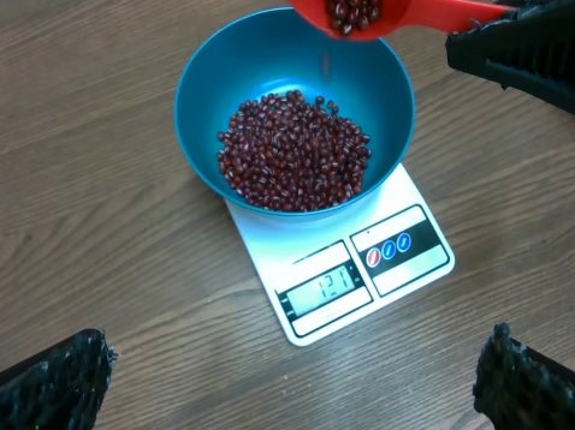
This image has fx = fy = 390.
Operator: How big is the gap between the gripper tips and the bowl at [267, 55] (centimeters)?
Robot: Close to 28.7 cm.
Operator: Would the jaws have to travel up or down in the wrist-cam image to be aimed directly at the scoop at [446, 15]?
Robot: Up in the wrist-cam view.
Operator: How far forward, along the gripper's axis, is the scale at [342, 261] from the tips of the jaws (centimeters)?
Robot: 20.0 cm along the approach axis.
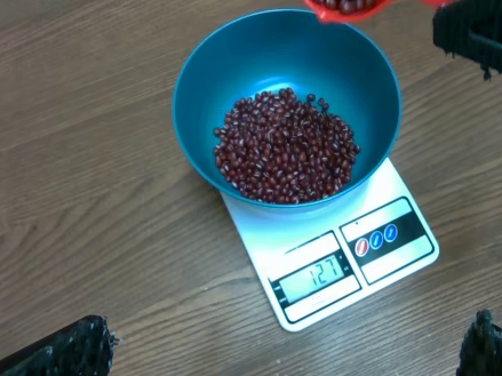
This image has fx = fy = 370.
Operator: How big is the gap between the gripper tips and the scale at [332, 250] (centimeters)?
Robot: Close to 22.7 cm.
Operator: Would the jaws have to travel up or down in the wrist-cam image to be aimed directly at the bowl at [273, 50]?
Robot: Up in the wrist-cam view.
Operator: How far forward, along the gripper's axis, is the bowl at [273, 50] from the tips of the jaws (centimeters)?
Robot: 28.3 cm along the approach axis.
